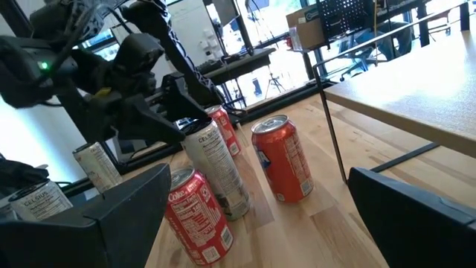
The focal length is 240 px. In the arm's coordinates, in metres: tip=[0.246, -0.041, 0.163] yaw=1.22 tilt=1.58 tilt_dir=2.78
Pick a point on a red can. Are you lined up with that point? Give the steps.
Red can: pixel (194, 213)
Going straight down, the gripper lands: below the picture
Gap right in the picture: about -0.106 m
Gap up in the picture: about 0.139 m
Picture right, in the arm's axes = (cos(yaw), sin(yaw)) = (cos(1.22), sin(1.22)) = (0.344, 0.939)
Picture up, in the arm's axes = (-sin(yaw), cos(yaw)) = (-0.939, 0.344)
Move = gap right * picture right + gap up * picture up = -0.106 * (0.344, 0.939) + 0.139 * (-0.939, 0.344) = (-0.167, -0.052) m
Goal = tip + move = (0.246, -0.041) + (-0.167, -0.052) = (0.079, -0.093) m
Distance to move = sqrt((-0.167)^2 + (-0.052)^2) = 0.175 m
Lined up (within 0.02 m)? 0.175 >= 0.02, so no
